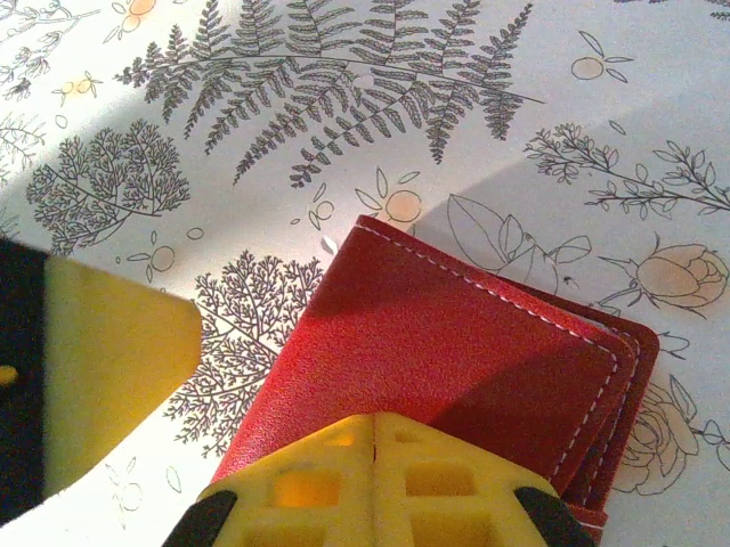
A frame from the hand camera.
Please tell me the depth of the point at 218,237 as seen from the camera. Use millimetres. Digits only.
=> 144
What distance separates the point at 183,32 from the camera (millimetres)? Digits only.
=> 177
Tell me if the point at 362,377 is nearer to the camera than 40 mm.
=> No
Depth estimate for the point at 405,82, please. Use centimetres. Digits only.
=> 14.3
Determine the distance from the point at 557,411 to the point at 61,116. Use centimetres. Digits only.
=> 21.0
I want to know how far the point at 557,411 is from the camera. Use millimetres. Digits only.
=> 86
